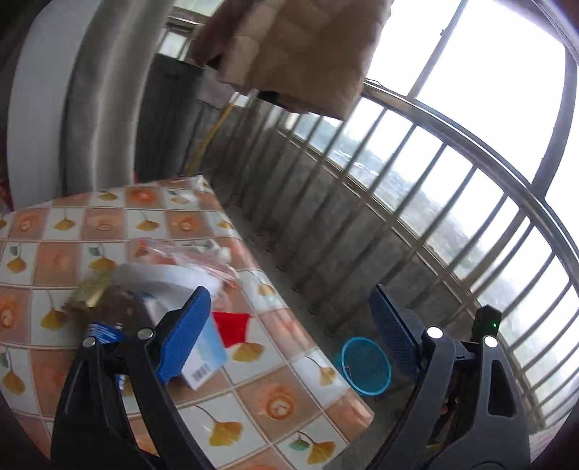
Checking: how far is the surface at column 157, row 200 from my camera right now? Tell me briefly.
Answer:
0.450 metres, roughly.
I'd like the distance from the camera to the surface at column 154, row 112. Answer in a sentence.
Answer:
The depth is 0.619 metres.
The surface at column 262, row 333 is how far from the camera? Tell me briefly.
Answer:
Maybe 0.325 metres.
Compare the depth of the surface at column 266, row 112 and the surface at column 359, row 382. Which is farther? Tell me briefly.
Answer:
Farther: the surface at column 266, row 112
